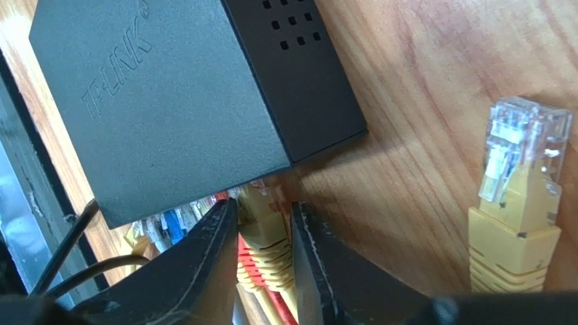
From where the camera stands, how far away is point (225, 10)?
10.6 cm

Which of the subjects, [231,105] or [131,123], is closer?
[231,105]

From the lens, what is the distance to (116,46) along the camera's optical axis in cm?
15.4

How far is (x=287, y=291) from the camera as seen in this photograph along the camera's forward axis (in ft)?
0.507

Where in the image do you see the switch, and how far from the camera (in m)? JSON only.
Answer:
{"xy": [179, 51], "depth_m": 0.126}

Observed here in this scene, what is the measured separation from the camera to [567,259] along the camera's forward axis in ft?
0.306

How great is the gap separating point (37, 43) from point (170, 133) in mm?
116

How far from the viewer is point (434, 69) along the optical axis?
10.0 cm

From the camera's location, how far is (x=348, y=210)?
136mm

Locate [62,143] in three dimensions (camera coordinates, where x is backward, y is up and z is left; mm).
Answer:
(-351, 13, 163)

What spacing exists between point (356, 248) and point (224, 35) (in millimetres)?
68

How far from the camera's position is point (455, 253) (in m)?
0.113

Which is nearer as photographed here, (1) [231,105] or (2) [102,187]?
(1) [231,105]

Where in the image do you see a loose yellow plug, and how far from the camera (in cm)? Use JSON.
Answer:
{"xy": [515, 189], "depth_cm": 8.5}

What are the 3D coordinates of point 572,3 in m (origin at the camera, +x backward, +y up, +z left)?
(-0.078, 0.025, -0.044)

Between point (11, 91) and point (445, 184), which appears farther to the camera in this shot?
point (11, 91)

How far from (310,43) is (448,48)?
0.032m

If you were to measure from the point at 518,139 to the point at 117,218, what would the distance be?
0.179 metres

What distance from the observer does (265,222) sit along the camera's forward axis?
0.144m
